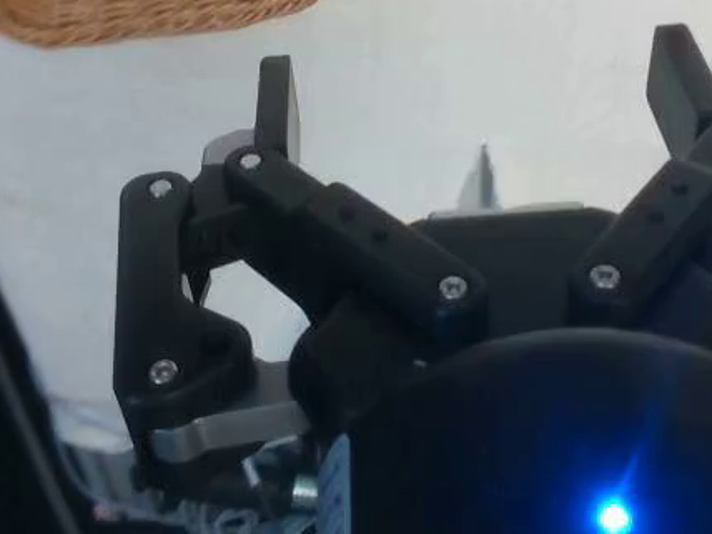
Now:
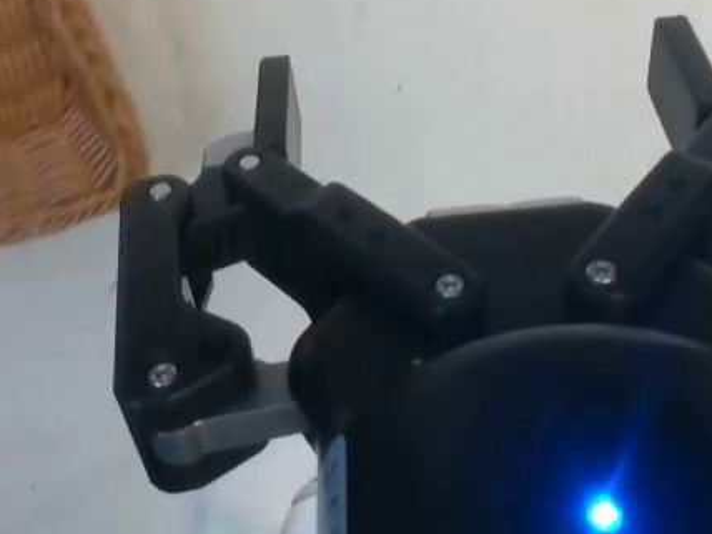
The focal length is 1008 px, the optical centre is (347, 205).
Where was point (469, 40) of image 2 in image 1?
out of view
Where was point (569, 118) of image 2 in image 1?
out of view
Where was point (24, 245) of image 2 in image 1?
[190, 45]
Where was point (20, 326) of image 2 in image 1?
[172, 125]
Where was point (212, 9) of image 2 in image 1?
out of view
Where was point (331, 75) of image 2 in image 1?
out of view
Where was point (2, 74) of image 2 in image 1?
out of view
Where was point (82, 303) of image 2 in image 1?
[232, 110]
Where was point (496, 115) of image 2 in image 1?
out of view
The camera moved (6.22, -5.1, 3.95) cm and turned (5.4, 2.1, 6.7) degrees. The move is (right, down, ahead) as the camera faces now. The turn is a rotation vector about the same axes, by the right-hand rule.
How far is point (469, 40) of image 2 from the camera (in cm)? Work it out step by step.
Same point in image 1: out of view, so can't triangulate
Depth by eye ≈ 54.7 cm
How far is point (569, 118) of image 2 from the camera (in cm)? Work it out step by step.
Same point in image 1: out of view, so can't triangulate
Depth by eye ≈ 58.8 cm
